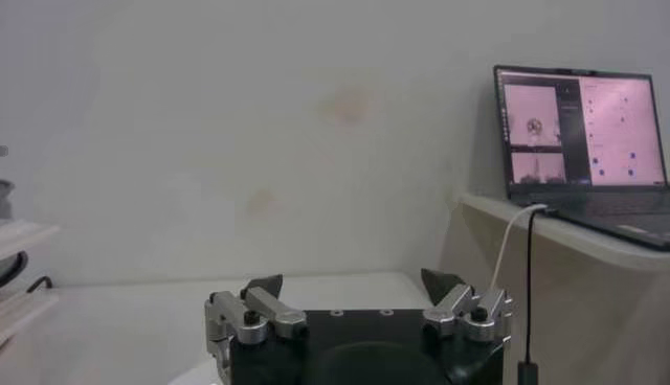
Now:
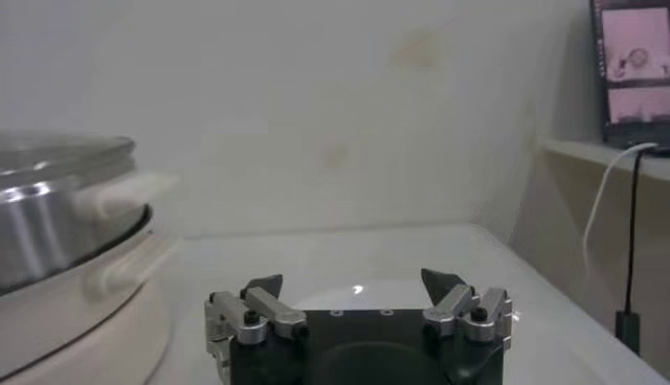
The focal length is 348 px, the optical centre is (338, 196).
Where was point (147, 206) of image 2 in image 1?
[20, 255]
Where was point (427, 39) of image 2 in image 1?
[353, 95]
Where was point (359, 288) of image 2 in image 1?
hidden
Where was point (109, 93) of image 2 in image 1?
[6, 123]
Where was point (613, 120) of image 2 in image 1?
[516, 180]
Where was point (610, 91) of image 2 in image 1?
[513, 154]
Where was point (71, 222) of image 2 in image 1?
out of view
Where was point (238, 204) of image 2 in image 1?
[152, 248]
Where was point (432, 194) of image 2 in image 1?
[357, 242]
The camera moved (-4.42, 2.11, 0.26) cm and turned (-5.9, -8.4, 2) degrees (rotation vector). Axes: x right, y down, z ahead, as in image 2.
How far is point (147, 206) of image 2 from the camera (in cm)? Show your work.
Match in image 1: (20, 255)
Lens distortion: small
With the camera's turn undone = (20, 255) rotated by (5.9, 8.4, -2) degrees = (108, 223)
Disparity in x = 108 − 147 = -39 px
Pixels from centre = 108 − 338 = -230 px
Depth = (focal length × move right − pixels from centre × move ahead) ÷ disparity = (348 × (-4.42) − (-230) × 0.26) ÷ (-39) = (-1538.16 − (-59.8)) ÷ (-39) = -1478.36 ÷ (-39) = 37.9 cm
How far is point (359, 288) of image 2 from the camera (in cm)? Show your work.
Match in image 1: hidden, so can't triangulate
Depth by eye ≈ 47.1 cm
